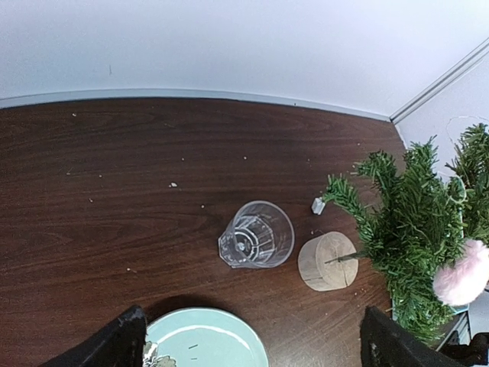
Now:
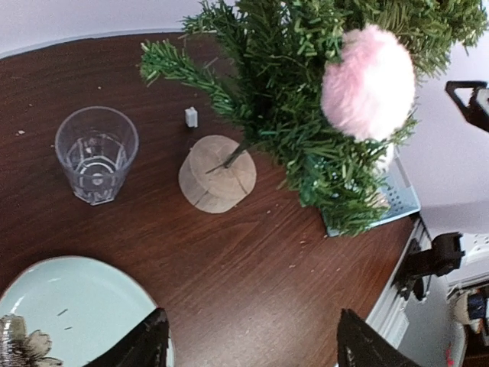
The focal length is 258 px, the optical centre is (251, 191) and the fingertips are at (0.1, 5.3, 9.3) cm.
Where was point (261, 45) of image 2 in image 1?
[410, 211]
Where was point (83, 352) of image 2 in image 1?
out of view
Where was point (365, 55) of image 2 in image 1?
[467, 267]
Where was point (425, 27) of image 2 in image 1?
out of view
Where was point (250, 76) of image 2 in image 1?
[390, 220]
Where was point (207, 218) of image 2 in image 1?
[313, 293]
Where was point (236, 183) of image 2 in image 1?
[342, 275]
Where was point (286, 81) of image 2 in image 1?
[413, 235]
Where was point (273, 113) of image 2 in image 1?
[396, 252]
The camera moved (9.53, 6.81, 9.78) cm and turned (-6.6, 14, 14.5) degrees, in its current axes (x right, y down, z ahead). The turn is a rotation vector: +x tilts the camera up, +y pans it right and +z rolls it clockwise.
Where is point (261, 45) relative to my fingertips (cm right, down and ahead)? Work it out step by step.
Same point in image 1: (410, 211)
Lens distortion: too large to triangulate
Depth by eye ~ 17.4 cm
Right of the camera ~ 0.8 cm
Down from the camera ~ -11.1 cm
Offset = (right, down, depth) - fingertips = (0.8, -11.1, 17.4) - (0.1, 5.3, 9.3) = (0.7, -16.4, 8.1) cm
Is that point where the fingertips would close? no
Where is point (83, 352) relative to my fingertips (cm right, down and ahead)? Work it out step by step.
Same point in image 1: out of view, so can't triangulate
Depth by eye ~ 18.9 cm
Right of the camera ~ -17.1 cm
Down from the camera ~ 16.4 cm
Offset = (right, down, depth) - fingertips = (-17.1, 16.4, 18.9) - (0.1, 5.3, 9.3) = (-17.2, 11.1, 9.6) cm
Is that point where the fingertips would close? no
